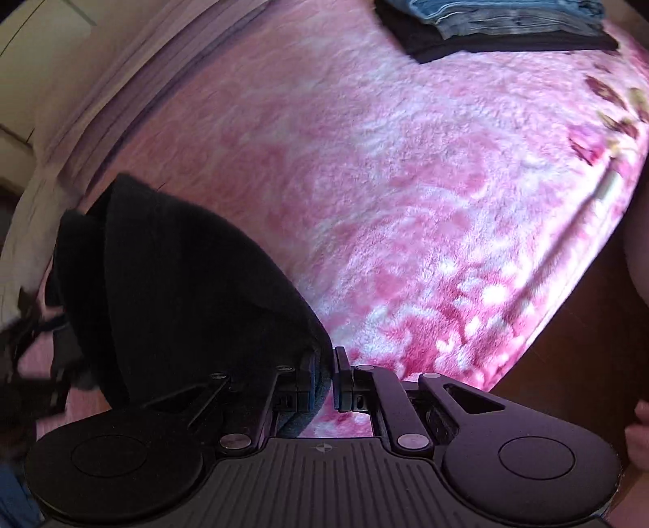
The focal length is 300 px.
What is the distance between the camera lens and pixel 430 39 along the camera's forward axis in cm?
28.9

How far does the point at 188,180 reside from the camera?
41.2 centimetres

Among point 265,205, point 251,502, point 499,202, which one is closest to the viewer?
point 251,502

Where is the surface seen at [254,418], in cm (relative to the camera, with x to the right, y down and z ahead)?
(-1.5, 3.2, 6.7)

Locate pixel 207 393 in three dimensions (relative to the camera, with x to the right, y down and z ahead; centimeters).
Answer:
(-3.1, 3.1, 7.8)

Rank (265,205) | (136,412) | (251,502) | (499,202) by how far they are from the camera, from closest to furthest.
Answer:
(251,502) < (136,412) < (499,202) < (265,205)

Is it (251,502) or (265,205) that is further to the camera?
(265,205)

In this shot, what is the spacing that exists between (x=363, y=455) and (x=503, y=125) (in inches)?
13.13

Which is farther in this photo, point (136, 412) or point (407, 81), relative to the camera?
point (407, 81)

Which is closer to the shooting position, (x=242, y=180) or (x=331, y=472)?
(x=331, y=472)

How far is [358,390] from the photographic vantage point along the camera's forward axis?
96 millimetres

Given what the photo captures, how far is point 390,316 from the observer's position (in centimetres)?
24.8

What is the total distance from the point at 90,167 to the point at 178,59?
0.33 meters

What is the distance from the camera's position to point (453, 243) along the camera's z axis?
0.24 meters

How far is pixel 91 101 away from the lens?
1.418ft

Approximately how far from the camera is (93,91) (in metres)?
0.42

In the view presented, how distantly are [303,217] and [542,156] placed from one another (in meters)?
0.26

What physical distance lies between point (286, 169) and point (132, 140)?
0.49 meters

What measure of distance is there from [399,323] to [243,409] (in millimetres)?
193

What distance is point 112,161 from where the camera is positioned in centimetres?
56.8

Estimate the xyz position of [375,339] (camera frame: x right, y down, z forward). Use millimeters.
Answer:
(48, 47, 247)

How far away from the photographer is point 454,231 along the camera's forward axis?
244 mm

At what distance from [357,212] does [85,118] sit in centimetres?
65.0
